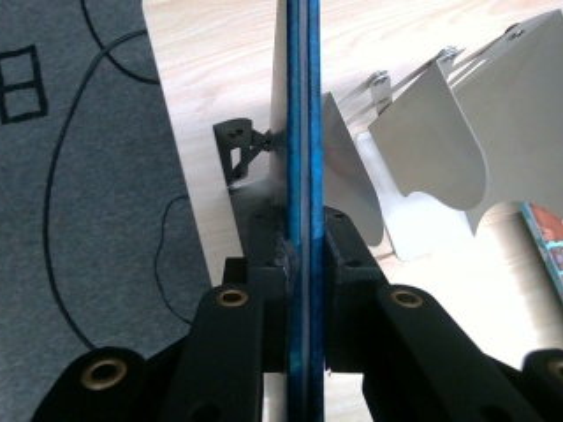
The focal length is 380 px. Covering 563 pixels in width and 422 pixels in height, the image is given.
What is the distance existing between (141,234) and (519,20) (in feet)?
2.855

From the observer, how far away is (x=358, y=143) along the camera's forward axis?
395 millimetres

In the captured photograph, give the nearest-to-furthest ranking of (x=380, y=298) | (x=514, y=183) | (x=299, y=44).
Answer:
(x=380, y=298) < (x=299, y=44) < (x=514, y=183)

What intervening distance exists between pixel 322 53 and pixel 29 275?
922 mm

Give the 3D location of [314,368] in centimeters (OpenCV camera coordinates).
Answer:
(0.7, 3.4, 8.4)

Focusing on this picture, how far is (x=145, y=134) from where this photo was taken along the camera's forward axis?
1.006 meters

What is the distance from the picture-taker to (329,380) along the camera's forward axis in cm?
36.5

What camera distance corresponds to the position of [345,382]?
36.6 centimetres

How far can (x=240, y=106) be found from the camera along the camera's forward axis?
38.8 cm

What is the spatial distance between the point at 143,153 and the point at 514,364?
0.909 m

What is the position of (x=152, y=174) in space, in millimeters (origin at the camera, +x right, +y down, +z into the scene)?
(-343, -96, 995)

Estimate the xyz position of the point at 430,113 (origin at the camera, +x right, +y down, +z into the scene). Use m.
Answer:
(0.105, -0.069, 0.274)

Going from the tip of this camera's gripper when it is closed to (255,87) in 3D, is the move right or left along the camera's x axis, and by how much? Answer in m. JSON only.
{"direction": "left", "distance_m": 0.030}

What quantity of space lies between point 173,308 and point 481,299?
759 millimetres

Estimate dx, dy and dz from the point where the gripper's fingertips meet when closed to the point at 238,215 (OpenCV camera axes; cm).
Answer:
(-4.6, -0.3, 25.5)

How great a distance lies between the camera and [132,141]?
3.282 ft

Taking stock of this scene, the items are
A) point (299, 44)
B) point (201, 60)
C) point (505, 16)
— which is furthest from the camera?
point (505, 16)

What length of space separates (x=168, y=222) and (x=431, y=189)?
0.791 metres

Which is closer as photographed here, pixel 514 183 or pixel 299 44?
pixel 299 44

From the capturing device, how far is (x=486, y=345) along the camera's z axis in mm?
385

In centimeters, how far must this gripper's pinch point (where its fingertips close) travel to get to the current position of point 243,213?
25.9

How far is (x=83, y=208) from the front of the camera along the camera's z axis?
965 mm

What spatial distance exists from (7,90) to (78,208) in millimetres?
380

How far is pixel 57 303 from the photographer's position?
0.930 metres

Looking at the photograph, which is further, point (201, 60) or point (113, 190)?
point (113, 190)

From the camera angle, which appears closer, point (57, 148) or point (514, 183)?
point (514, 183)

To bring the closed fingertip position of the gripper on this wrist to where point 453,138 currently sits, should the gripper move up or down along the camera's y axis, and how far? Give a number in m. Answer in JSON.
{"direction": "up", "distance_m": 0.056}
